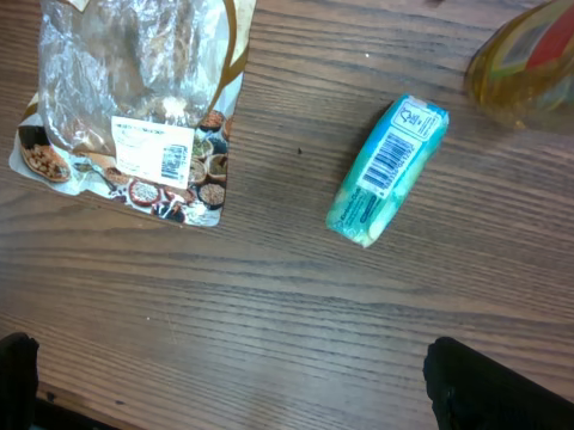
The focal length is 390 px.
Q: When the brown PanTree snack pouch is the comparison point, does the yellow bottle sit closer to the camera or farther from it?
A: closer
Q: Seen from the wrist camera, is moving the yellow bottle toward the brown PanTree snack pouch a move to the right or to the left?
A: left
